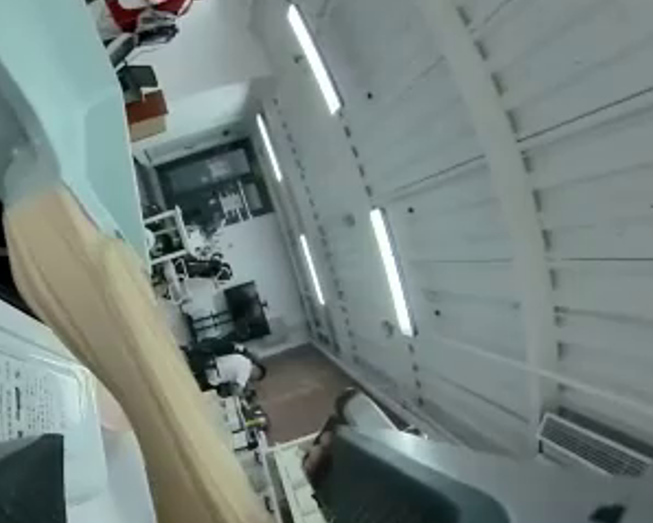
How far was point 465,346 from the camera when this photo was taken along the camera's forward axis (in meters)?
2.996

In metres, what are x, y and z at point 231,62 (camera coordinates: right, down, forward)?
(-1.163, -2.850, 4.208)

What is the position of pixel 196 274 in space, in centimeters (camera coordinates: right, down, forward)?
(-163.4, 15.7, 397.6)

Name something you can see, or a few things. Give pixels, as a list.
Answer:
- pan (14,38)
- handle (147,410)

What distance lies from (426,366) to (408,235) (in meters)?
1.436

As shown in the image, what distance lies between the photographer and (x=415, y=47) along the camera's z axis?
2368 millimetres

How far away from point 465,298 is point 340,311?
2460 mm

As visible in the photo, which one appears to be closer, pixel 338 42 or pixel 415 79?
pixel 415 79

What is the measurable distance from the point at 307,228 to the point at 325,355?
1902 mm

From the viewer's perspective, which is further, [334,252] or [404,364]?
[334,252]

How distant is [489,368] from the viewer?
2735 millimetres

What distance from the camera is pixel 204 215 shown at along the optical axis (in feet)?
14.739

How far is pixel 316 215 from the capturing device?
492.8 cm

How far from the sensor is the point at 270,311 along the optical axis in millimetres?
4800

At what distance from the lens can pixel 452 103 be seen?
2306 mm

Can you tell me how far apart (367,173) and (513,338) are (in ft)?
6.975

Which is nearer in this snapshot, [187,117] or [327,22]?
[327,22]

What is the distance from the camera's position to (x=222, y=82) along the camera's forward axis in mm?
4198
